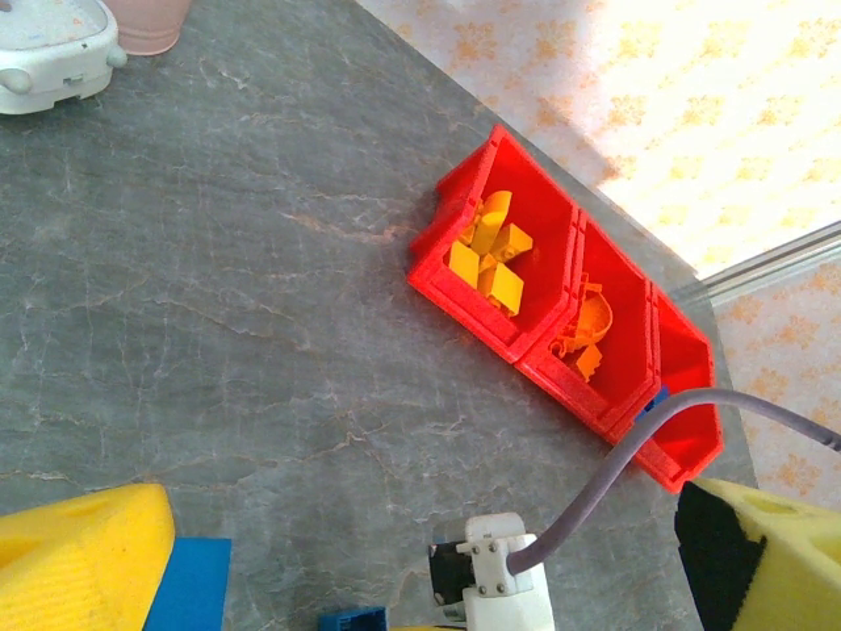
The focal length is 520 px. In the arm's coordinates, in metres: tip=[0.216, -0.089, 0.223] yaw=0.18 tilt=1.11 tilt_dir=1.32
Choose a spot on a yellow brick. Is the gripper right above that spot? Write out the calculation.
Yellow brick: at (501, 285)
Going straight down, the gripper lands at: (131, 563)
Offset right in the picture ≈ 0.223 m
Offset up in the picture ≈ 0.215 m
Picture right, in the arm's axes = (cos(yaw), sin(yaw)) = (cos(0.18), sin(0.18)) = (0.984, 0.179)
Picture up, in the arm's axes = (-sin(yaw), cos(yaw)) = (-0.179, 0.984)
Move = offset right × picture right + offset up × picture up = 0.223 × (0.984, 0.179) + 0.215 × (-0.179, 0.984) = (0.181, 0.251) m
Target = tip + move = (0.216, -0.089) + (0.181, 0.251) = (0.397, 0.162) m
Length of the move = √(0.181² + 0.251²) = 0.309 m
Lined up (within 0.02 m)? 0.309 ≥ 0.02, so no
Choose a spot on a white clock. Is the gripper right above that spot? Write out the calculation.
White clock: at (59, 51)
Going straight down, the gripper lands at: (131, 563)
Offset right in the picture ≈ -0.101 m
Offset up in the picture ≈ 0.235 m
Picture right, in the arm's axes = (cos(yaw), sin(yaw)) = (cos(0.18), sin(0.18)) = (0.984, 0.179)
Picture up, in the arm's axes = (-sin(yaw), cos(yaw)) = (-0.179, 0.984)
Move = offset right × picture right + offset up × picture up = -0.101 × (0.984, 0.179) + 0.235 × (-0.179, 0.984) = (-0.141, 0.213) m
Target = tip + move = (0.216, -0.089) + (-0.141, 0.213) = (0.075, 0.124) m
Length of the move = √((-0.141)² + 0.213²) = 0.255 m
Lined up (within 0.02 m)? 0.255 ≥ 0.02, so no
